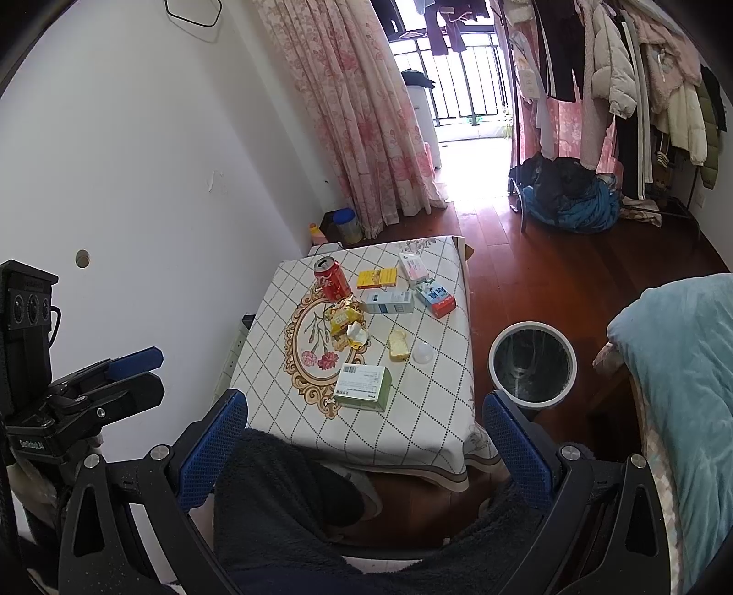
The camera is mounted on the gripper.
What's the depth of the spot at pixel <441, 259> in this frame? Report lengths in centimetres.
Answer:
I'd say 69.1 centimetres.
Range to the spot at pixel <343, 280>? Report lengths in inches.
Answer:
Around 26.0 inches.
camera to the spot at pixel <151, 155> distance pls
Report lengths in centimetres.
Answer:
It's 56.6 centimetres away.
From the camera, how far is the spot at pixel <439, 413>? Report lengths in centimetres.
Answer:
Looks like 45.4 centimetres.
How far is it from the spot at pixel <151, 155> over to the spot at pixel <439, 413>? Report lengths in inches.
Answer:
Straight line: 39.5 inches.
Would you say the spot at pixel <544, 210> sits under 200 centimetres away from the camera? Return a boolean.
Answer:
true
